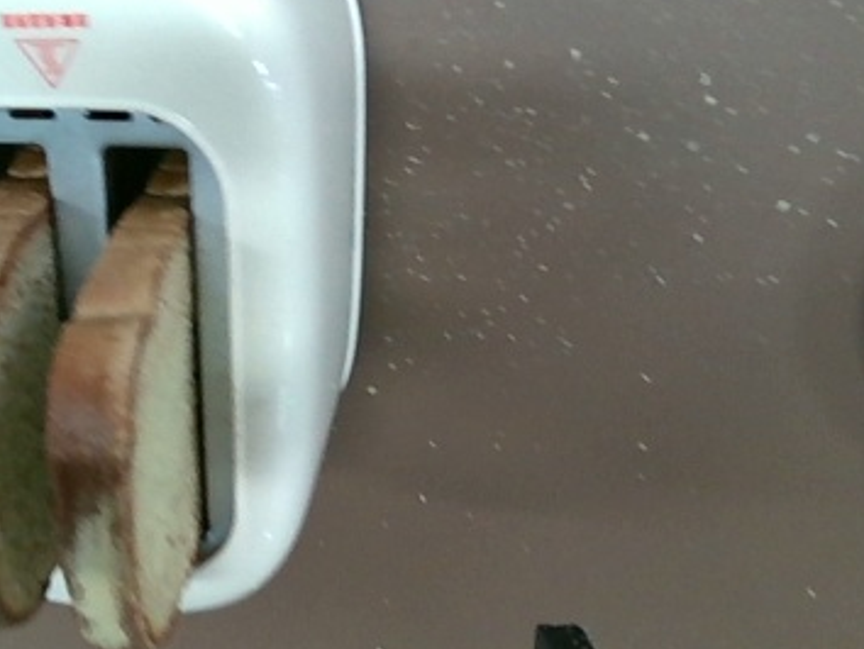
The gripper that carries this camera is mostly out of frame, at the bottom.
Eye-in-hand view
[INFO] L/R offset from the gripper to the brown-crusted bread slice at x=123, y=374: Left 0.033 m
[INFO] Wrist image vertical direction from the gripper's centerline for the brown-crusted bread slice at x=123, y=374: Up
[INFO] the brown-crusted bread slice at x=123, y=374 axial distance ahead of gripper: 0.049 m
